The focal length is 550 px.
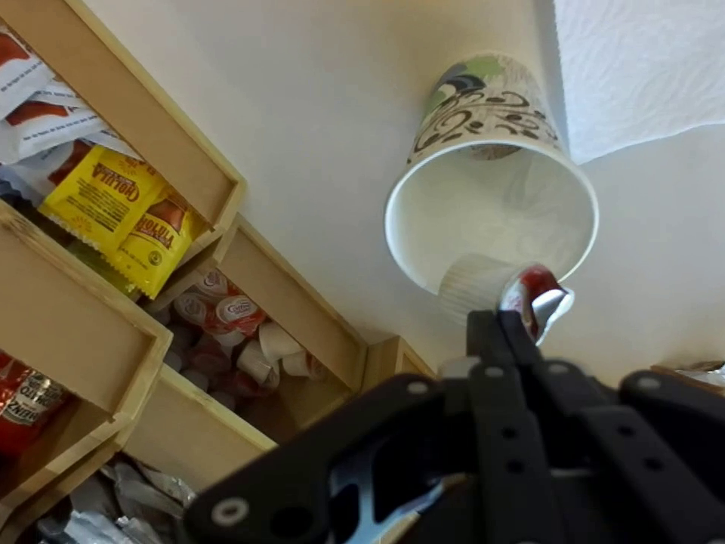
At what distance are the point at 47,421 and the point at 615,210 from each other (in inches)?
13.54

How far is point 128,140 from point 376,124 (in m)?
0.139

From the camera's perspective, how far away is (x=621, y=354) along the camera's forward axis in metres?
0.452

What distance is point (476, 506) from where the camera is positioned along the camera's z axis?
0.085 meters

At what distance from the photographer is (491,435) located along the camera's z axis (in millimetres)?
95

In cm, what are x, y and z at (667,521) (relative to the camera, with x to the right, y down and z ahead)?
(4.1, 3.4, 7.2)

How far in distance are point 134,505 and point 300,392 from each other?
0.654 ft

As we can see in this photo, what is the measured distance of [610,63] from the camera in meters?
0.281

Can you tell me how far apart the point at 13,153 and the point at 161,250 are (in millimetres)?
84

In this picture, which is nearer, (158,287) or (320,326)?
(158,287)

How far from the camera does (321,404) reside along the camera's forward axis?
48.0 cm

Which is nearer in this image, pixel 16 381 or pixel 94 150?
pixel 16 381

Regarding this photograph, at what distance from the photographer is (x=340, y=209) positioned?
1.272ft

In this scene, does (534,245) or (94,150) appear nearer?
(534,245)

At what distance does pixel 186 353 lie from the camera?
1.557ft

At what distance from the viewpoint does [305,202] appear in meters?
0.389

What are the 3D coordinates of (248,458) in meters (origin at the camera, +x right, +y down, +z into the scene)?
(-0.069, 0.113, 0.341)

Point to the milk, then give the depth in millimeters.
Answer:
(471, 281), 179 millimeters
